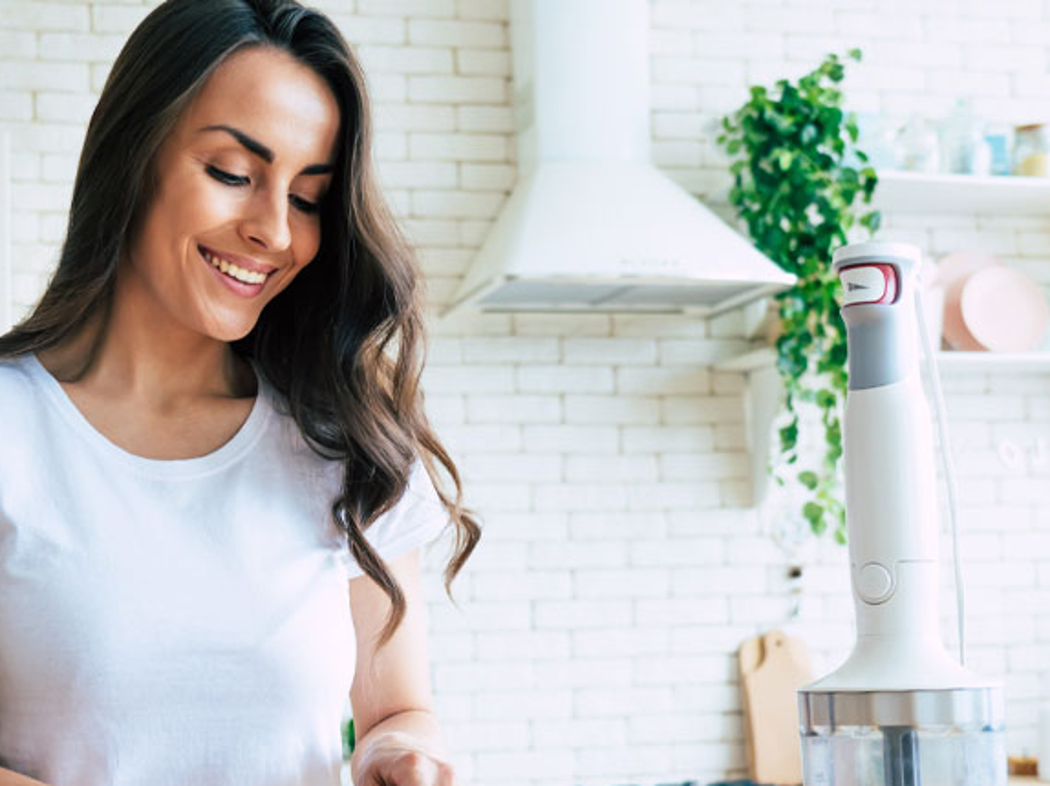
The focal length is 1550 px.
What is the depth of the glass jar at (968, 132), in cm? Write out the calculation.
Edge pixels: (960, 98), (970, 175)
Physical size ≈ 19.0 cm
Size in the image = sqrt((970 - 960)^2 + (175 - 98)^2) = 78 px
Distance = focal length * physical size / size in the image = 1550 * 19.0 / 78 = 377.6 cm
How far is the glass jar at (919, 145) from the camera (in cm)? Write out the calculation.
Edge pixels: (919, 117), (919, 172)
Physical size ≈ 13.5 cm
Size in the image = 172 - 117 = 55 px
Distance = focal length * physical size / size in the image = 1550 * 13.5 / 55 = 380.5 cm
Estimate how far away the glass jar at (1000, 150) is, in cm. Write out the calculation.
Edge pixels: (998, 129), (1000, 175)
Physical size ≈ 11.5 cm
Size in the image = sqrt((1000 - 998)^2 + (175 - 129)^2) = 46 px
Distance = focal length * physical size / size in the image = 1550 * 11.5 / 46 = 387.5 cm
